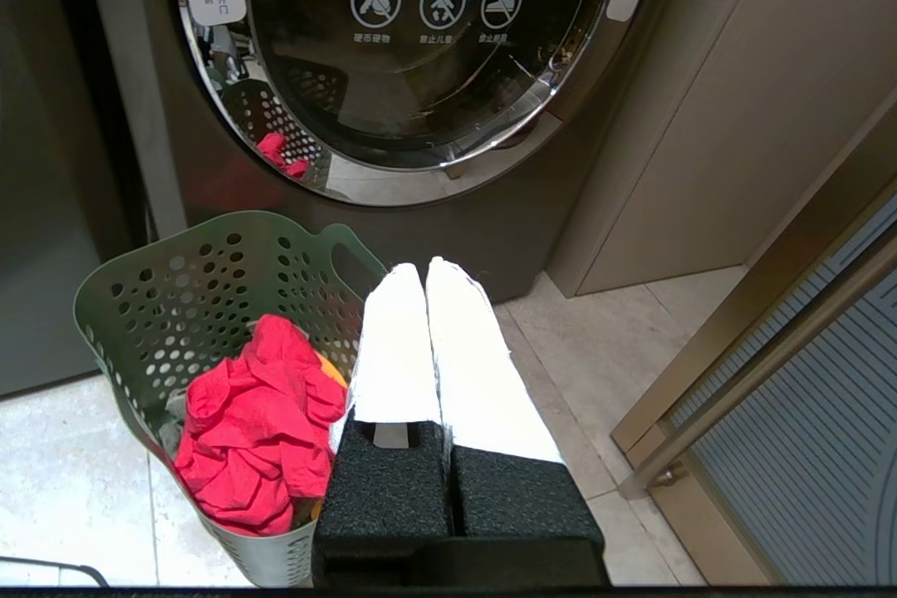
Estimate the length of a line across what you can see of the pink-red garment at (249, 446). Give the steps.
True span ≈ 21.3 cm
Edges: (194, 498), (327, 375)
Apparent span = √((327 − 194)² + (498 − 375)²) = 181 px
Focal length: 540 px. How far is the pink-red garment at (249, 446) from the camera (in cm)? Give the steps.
Distance from the camera = focal length × true span ÷ apparent span = 540 × 21.3 ÷ 181 = 63.5 cm
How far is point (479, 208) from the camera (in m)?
0.84
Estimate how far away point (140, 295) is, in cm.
66.4
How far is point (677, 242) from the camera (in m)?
1.11
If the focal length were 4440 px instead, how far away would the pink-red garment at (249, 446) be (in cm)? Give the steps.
Distance from the camera = focal length × true span ÷ apparent span = 4440 × 21.3 ÷ 181 = 522.5 cm
